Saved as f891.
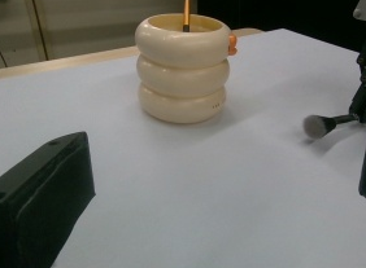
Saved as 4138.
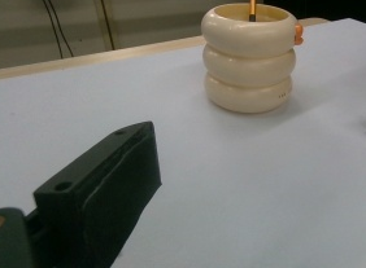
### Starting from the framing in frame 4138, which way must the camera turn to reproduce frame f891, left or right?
Right

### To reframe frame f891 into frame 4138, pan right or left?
Left

